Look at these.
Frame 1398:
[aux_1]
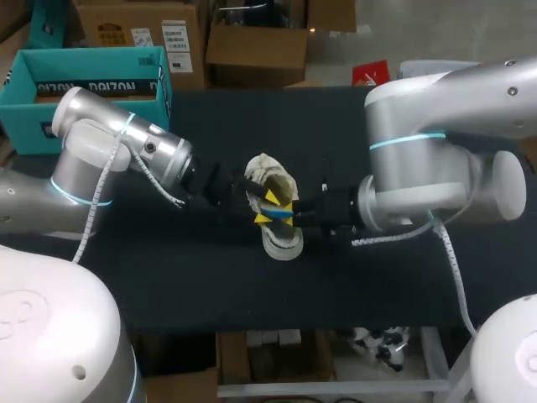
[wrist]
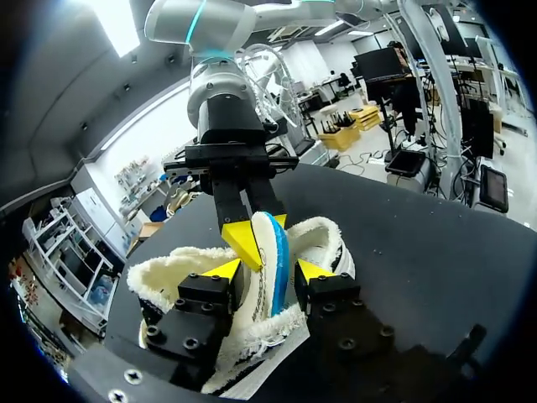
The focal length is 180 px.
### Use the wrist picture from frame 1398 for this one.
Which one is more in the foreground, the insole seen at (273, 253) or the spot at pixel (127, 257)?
The insole seen at (273, 253), I think.

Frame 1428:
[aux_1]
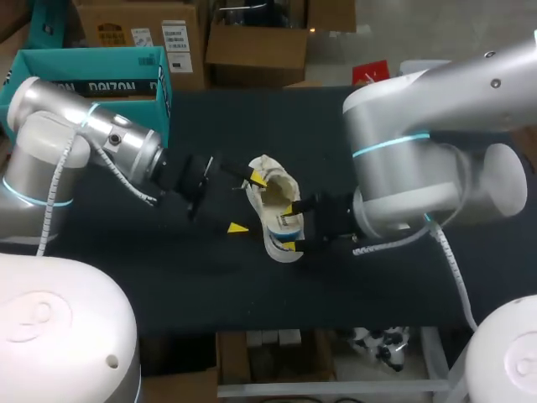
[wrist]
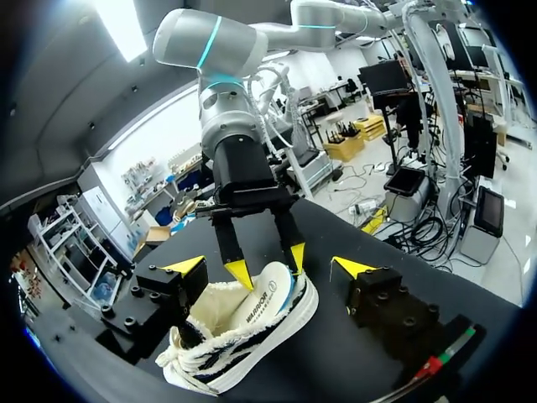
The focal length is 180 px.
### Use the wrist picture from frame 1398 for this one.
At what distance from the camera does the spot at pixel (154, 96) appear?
The depth is 3.05 m.

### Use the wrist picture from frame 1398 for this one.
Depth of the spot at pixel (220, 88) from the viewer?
The depth is 0.18 m.

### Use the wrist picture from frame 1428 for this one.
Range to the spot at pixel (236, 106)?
It's about 0.23 m away.

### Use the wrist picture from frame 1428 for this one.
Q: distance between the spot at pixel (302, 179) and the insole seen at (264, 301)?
I'd say 1.52 m.

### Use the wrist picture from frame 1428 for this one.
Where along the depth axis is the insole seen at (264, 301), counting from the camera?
It's 0.17 m away.

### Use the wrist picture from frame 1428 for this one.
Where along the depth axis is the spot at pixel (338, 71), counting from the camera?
4.89 m from the camera.

